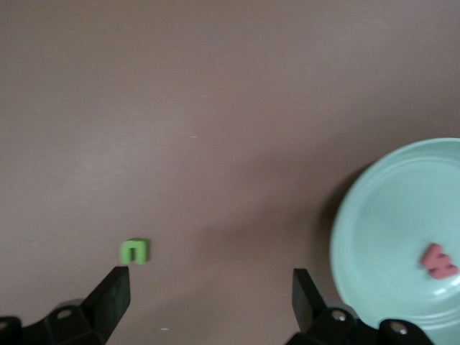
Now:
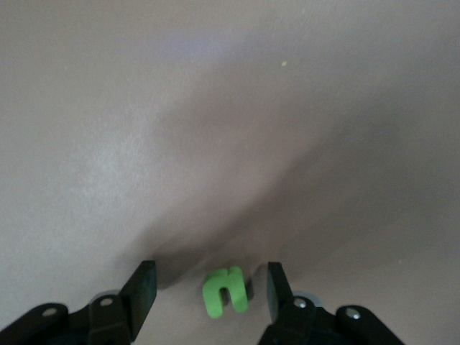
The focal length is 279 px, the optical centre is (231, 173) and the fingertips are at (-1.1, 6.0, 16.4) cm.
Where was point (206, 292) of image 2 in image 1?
[123, 247]
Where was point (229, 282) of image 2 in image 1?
[137, 245]
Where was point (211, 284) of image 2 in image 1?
[125, 245]
